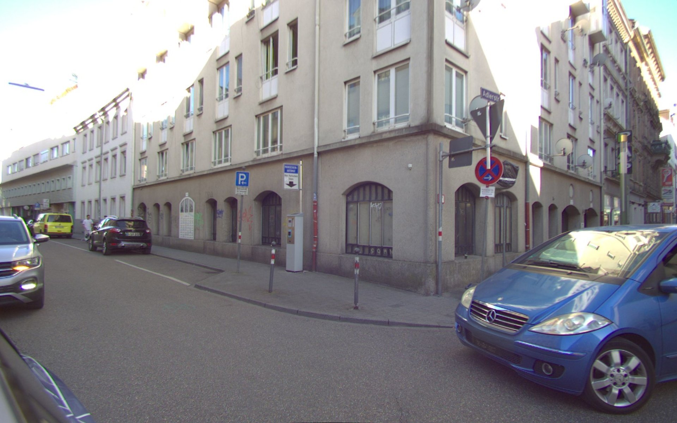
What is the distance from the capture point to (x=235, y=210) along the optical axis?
47.3 ft

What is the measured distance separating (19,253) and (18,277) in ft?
1.39

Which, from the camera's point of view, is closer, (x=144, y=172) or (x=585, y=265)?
(x=585, y=265)

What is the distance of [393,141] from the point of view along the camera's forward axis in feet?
27.6

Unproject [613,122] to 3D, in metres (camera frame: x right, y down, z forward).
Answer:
(15.92, -4.85, 20.04)

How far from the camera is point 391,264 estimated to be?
832cm

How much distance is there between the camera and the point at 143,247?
1578 centimetres

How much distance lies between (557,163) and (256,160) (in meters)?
11.4

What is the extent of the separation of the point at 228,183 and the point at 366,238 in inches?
284

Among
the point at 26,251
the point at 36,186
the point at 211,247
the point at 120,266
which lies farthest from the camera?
the point at 36,186

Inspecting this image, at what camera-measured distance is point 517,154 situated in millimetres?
10613

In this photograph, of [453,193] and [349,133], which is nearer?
[453,193]

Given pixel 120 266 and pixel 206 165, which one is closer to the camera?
pixel 120 266

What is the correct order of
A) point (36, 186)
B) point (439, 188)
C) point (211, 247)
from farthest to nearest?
1. point (36, 186)
2. point (211, 247)
3. point (439, 188)

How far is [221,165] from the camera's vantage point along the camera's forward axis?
576 inches

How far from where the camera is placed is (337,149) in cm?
971

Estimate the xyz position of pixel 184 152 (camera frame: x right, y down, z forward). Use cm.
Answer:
(-736, -280, 1742)

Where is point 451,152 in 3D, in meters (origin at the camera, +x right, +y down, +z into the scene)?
(2.50, -1.20, 7.42)

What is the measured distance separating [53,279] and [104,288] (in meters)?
2.35

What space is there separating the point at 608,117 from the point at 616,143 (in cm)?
251

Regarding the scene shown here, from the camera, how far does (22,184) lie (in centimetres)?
4617

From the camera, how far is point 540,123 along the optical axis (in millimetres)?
12484

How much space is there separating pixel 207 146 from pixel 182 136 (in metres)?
2.94
